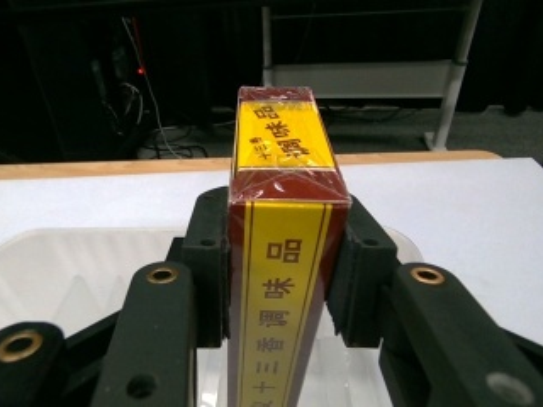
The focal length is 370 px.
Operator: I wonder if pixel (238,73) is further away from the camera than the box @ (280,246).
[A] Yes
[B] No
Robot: A
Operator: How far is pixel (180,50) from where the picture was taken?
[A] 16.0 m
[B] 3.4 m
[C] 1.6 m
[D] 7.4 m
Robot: C
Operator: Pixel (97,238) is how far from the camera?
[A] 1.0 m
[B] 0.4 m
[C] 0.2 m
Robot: C
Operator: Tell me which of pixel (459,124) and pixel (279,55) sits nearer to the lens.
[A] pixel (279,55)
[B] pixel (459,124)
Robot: A
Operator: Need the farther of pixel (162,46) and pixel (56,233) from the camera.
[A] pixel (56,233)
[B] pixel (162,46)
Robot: B
